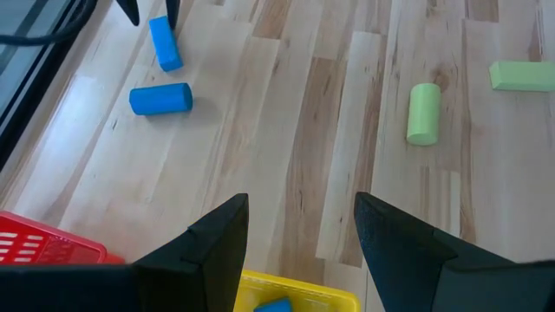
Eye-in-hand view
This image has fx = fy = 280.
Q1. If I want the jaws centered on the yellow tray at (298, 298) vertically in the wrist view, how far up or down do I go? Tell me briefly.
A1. A correction of 15.3 cm down.

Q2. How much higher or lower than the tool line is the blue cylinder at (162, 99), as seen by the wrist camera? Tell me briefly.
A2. Shift 1.1 cm up to line up.

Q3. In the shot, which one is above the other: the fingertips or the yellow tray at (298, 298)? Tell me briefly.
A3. The fingertips appear above the yellow tray at (298, 298) in the shot.

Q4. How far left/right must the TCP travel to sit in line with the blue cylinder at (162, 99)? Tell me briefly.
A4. 14.0 cm to the left.

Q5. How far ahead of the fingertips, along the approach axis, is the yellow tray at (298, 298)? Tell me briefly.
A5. Something like 10.1 cm.

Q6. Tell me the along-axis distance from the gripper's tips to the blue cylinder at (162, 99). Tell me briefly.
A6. 21.6 cm more.

